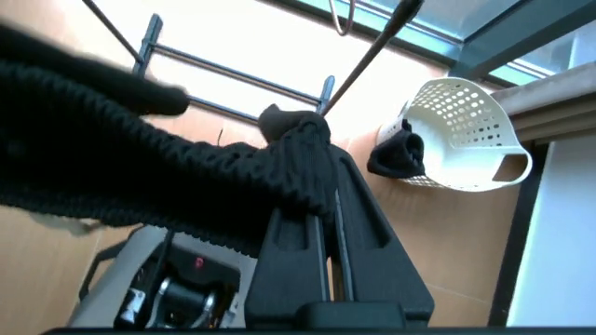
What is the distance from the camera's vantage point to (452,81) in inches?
40.26

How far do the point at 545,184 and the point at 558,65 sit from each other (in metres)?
0.498

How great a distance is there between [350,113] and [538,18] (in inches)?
26.50

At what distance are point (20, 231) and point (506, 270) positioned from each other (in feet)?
6.513

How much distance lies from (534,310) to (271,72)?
4.611ft

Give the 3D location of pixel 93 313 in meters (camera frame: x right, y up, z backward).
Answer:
(-0.603, -0.431, -0.886)

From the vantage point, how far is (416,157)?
998mm

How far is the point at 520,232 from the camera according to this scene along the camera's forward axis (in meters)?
1.299

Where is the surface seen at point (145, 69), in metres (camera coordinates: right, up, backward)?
(-0.603, 0.397, -1.200)

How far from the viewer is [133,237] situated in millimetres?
941

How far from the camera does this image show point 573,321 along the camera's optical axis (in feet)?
3.372

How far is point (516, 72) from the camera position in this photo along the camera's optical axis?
4.299 feet

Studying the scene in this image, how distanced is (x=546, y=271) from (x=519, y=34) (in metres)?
0.886

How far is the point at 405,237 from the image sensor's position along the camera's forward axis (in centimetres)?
130.7

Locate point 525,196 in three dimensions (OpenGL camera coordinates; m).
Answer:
(1.018, -0.127, -1.325)

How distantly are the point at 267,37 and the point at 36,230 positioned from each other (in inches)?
46.16

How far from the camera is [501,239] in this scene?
1.353 m

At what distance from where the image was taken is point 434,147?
132.6 centimetres
